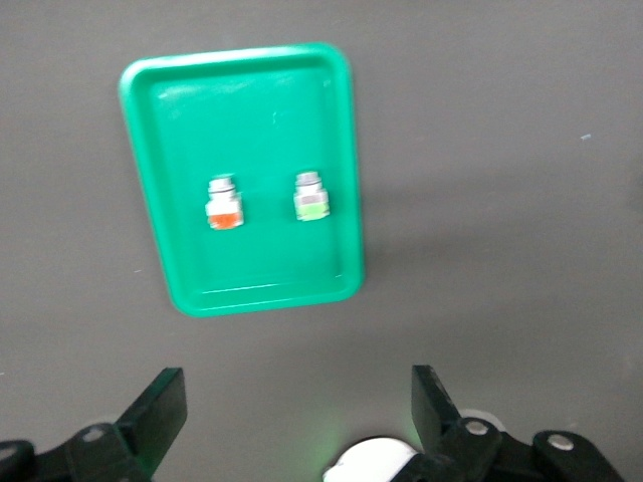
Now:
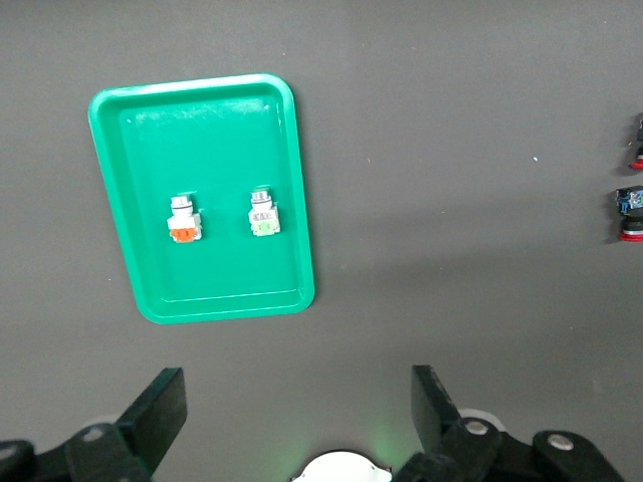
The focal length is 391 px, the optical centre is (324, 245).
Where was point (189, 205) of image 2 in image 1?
[230, 188]
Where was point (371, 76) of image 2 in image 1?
[427, 48]
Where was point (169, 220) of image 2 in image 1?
[207, 205]
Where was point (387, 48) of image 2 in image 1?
[445, 18]
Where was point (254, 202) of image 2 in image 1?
[301, 184]
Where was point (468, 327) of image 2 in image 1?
[510, 308]
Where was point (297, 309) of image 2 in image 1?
[344, 296]
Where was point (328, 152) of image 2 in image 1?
[378, 129]
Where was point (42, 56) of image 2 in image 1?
[62, 21]
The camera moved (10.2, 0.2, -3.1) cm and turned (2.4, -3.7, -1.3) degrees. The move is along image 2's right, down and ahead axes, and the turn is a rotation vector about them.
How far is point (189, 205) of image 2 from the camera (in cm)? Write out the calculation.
Same point in image 1: (230, 188)
Lens distortion: small
Corrected for the turn = (230, 188) rotated by (-2.4, 3.7, 1.3) degrees = (258, 203)
Disparity in x = 258 − 189 = 69 px
Pixels from centre = 258 − 324 = -66 px
Depth = (focal length × move right − pixels from centre × move ahead) ÷ disparity = (391 × 10.2 − (-66) × (-3.1)) ÷ 69 = (3988.2 − 204.6) ÷ 69 = 3783.6 ÷ 69 = 54.8 cm
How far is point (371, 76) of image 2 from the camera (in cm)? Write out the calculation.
Same point in image 1: (427, 48)
Lens distortion: small
Corrected for the turn = (427, 48) rotated by (-2.4, 3.7, 1.3) degrees = (456, 67)
Disparity in x = 456 − 371 = 85 px
Pixels from centre = 456 − 324 = 132 px
Depth = (focal length × move right − pixels from centre × move ahead) ÷ disparity = (391 × 10.2 − 132 × (-3.1)) ÷ 85 = (3988.2 − (-409.2)) ÷ 85 = 4397.4 ÷ 85 = 51.7 cm
